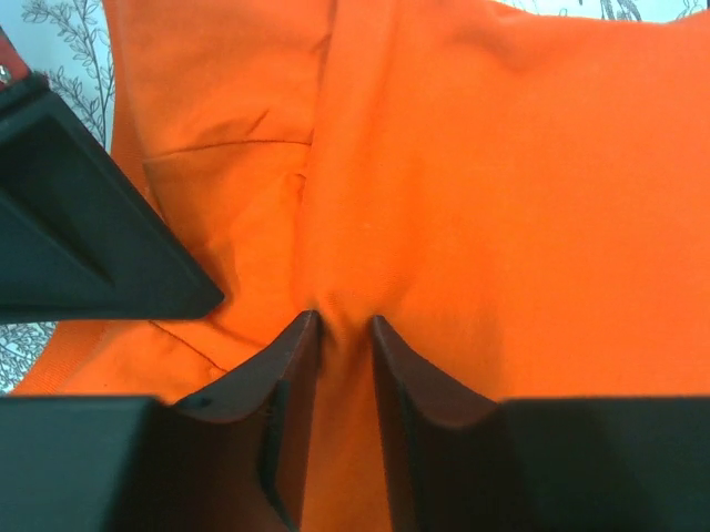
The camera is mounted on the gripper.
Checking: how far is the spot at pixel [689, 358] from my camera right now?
about 15.1 cm
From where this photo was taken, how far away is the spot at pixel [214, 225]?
about 15.5 cm
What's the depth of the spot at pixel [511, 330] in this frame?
about 15.0 cm
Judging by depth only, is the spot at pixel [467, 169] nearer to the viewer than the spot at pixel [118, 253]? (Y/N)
N
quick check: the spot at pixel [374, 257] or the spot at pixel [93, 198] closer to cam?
the spot at pixel [93, 198]
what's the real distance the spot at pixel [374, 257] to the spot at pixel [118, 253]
about 7.6 cm
